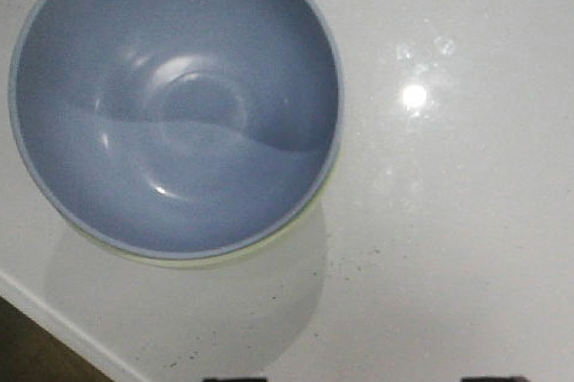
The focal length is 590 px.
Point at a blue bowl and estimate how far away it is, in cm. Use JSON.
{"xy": [174, 114], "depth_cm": 31.0}
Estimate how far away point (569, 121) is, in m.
0.335
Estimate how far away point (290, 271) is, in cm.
30.6
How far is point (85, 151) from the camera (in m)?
0.278
